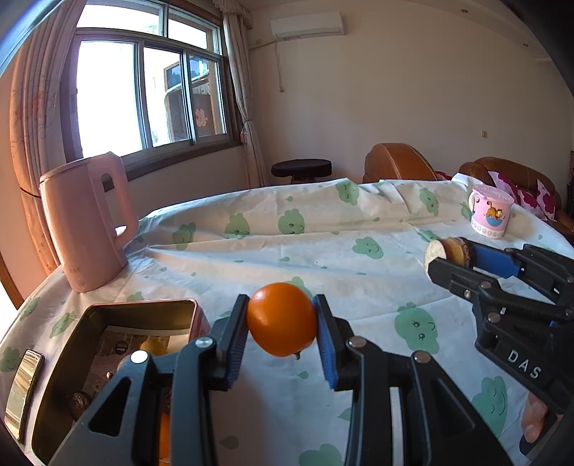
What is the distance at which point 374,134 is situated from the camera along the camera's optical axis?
2008mm

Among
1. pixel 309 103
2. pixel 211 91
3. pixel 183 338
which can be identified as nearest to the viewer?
pixel 183 338

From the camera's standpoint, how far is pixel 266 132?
2290 mm

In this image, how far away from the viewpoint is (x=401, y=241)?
0.308m

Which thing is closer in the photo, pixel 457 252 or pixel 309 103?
pixel 457 252

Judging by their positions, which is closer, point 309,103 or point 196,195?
point 196,195

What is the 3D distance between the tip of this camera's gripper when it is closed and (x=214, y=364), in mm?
67

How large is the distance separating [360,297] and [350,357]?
0.519ft

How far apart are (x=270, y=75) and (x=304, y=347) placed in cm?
270.2

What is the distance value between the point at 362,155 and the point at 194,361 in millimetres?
2521

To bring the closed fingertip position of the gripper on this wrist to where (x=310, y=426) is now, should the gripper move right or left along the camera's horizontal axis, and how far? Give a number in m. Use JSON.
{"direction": "right", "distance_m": 0.021}

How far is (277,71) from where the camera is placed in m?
1.895

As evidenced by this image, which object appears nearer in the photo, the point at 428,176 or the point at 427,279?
the point at 427,279

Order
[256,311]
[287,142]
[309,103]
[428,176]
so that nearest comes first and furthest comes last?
[256,311] → [428,176] → [309,103] → [287,142]

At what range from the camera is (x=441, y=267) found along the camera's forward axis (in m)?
0.111

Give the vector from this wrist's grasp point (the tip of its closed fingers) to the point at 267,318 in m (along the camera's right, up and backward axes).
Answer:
(-0.006, 0.002, 0.035)

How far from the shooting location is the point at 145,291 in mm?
256

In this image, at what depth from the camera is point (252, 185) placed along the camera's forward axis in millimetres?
2318

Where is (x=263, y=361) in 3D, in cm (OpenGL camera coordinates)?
(-1.5, -9.8, -16.6)

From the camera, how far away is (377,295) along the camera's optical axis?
21.6 centimetres

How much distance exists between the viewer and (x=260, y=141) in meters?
2.351

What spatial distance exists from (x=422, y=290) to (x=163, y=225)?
0.421 meters

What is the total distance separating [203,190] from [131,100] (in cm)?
94.7

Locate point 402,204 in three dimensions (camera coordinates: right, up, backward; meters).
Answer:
(0.226, 0.075, -0.357)

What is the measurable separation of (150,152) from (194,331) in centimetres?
143.1

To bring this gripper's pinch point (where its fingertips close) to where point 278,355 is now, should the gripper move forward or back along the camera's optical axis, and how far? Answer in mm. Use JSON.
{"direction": "back", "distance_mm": 31}

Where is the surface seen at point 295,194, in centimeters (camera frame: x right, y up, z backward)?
(2.6, 9.1, -38.4)
